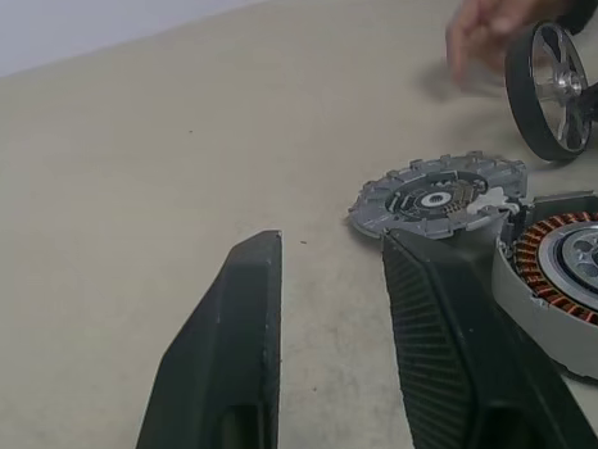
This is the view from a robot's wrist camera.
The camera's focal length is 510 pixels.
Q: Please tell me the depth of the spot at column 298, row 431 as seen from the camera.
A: 16.5 cm.
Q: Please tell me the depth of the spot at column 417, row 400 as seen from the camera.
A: 8.1 cm.
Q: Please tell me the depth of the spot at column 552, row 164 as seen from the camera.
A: 29.6 cm.
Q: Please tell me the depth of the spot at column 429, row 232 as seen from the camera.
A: 22.4 cm.
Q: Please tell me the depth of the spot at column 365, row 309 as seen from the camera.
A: 20.4 cm.
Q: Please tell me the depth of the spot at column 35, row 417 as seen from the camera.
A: 17.7 cm.
